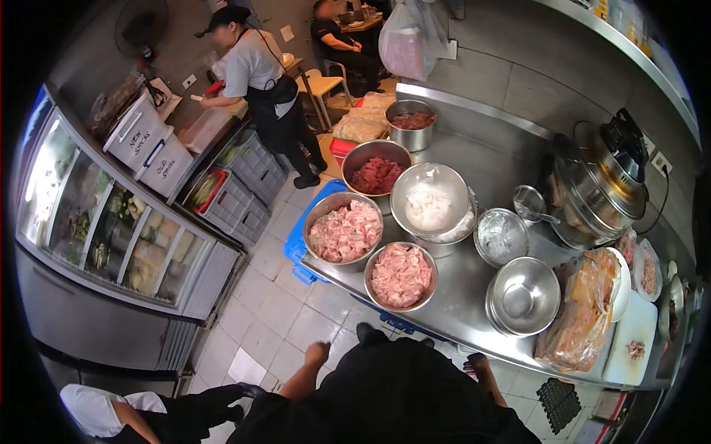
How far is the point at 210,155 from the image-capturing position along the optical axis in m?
1.204

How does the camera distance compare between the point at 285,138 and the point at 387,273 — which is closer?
the point at 387,273

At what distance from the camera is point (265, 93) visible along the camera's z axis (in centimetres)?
104.4

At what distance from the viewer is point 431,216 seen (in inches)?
19.87

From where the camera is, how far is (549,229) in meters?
0.592

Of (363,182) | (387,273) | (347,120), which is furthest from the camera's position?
(347,120)

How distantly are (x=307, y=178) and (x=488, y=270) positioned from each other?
4.970 ft

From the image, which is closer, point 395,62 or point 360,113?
point 395,62

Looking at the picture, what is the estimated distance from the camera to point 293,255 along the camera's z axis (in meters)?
1.003

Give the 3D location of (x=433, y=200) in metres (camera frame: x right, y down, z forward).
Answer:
(0.163, -0.056, 0.518)

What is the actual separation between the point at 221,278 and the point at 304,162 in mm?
1135

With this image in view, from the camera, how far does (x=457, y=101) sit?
108.4cm

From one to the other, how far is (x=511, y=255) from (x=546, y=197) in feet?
0.724

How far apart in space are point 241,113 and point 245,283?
1319mm

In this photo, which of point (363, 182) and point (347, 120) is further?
point (347, 120)

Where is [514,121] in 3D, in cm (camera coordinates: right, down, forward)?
(55.4, -38.0, 64.3)

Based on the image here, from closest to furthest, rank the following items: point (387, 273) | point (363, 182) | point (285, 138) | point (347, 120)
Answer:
point (387, 273) → point (363, 182) → point (347, 120) → point (285, 138)

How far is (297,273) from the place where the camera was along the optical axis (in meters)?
0.984

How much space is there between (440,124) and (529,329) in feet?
2.541

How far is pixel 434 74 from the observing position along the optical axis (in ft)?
1.987

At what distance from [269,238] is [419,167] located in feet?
5.302

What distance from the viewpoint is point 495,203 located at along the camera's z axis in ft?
2.068

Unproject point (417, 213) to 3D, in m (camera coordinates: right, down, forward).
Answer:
(0.124, -0.025, 0.518)
